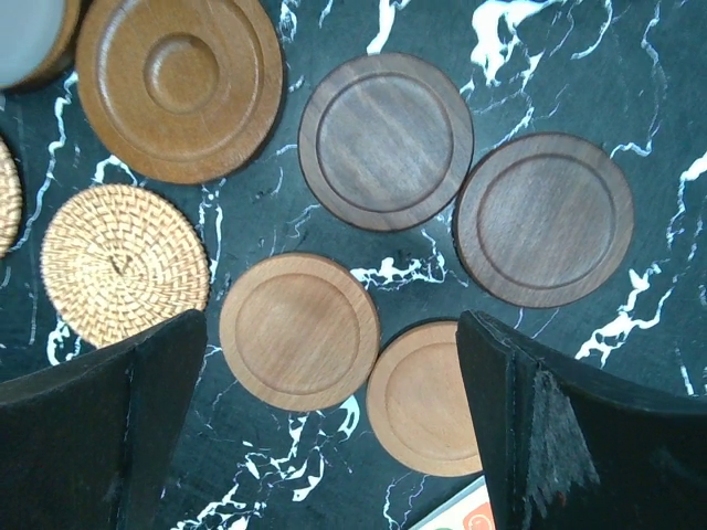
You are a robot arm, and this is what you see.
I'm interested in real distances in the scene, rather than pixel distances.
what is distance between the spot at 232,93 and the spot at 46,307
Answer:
Approximately 6.7 inches.
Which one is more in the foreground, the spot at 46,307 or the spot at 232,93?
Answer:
The spot at 232,93 is closer to the camera.
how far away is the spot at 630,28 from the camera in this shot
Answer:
8.3 inches, roughly.
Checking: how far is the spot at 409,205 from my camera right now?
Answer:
The camera is 8.9 inches from the spot at 409,205.
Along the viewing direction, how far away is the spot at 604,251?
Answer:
Close to 8.7 inches.
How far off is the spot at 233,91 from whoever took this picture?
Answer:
I'd estimate 8.7 inches.
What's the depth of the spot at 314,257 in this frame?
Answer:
I'd estimate 9.2 inches.
